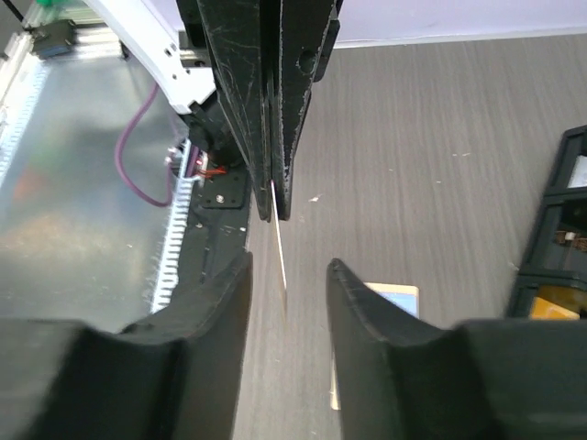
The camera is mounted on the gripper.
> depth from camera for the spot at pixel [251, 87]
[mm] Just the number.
145
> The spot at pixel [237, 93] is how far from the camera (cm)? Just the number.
14.6
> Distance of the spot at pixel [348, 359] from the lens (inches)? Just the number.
3.5
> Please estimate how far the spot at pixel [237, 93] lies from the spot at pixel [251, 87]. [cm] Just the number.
0.6
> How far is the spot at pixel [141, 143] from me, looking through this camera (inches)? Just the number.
25.2
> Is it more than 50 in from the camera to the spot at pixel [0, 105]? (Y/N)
N
